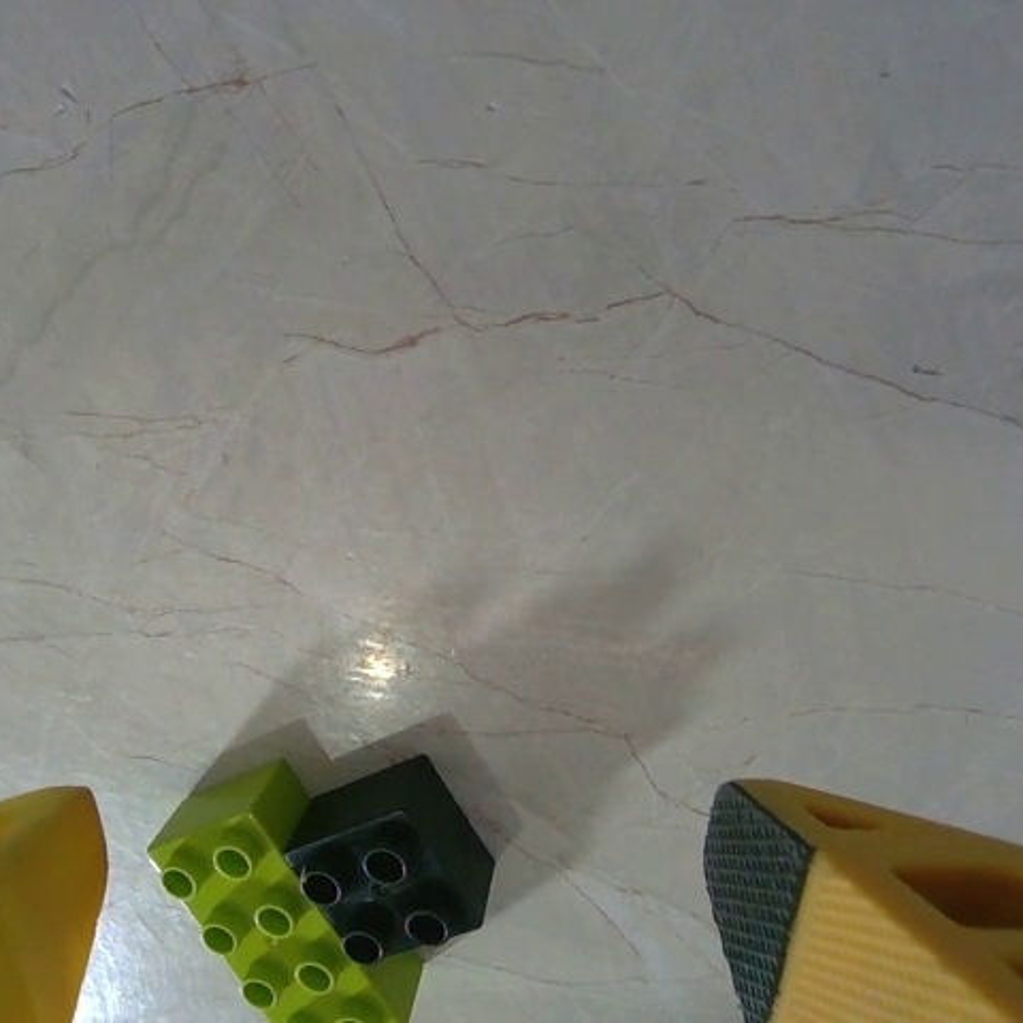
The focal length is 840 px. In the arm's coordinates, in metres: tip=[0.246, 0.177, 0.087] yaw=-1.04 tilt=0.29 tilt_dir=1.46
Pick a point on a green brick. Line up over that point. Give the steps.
Green brick: at (216, 853)
Where the gripper would land: (495, 584)
Error right in the picture ≈ -0.055 m
Error up in the picture ≈ -0.057 m
Picture right, in the arm's axes = (cos(yaw), sin(yaw)) = (cos(-1.04), sin(-1.04)) = (0.506, -0.862)
Picture up, in the arm's axes = (-sin(yaw), cos(yaw)) = (0.862, 0.506)
Move = error right * picture right + error up * picture up = -0.055 * (0.506, -0.862) + (-0.057) * (0.862, 0.506) = (-0.077, 0.019) m
Target = tip + move = (0.246, 0.177) + (-0.077, 0.019) = (0.169, 0.196) m
Length of the move = sqrt((-0.077)^2 + 0.019^2) = 0.079 m
Lined up before moving (within 0.02 m)? 0.079 >= 0.02, so no
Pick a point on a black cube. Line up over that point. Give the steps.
Black cube: at (386, 853)
Where the gripper would land: (495, 584)
Error right in the picture ≈ -0.018 m
Error up in the picture ≈ -0.053 m
Picture right, in the arm's axes = (cos(yaw), sin(yaw)) = (cos(-1.04), sin(-1.04)) = (0.506, -0.862)
Picture up, in the arm's axes = (-sin(yaw), cos(yaw)) = (0.862, 0.506)
Move = error right * picture right + error up * picture up = -0.018 * (0.506, -0.862) + (-0.053) * (0.862, 0.506) = (-0.055, -0.011) m
Target = tip + move = (0.246, 0.177) + (-0.055, -0.011) = (0.191, 0.166) m
Length of the move = sqrt((-0.055)^2 + (-0.011)^2) = 0.056 m
Lined up before moving (within 0.02 m)? 0.056 >= 0.02, so no
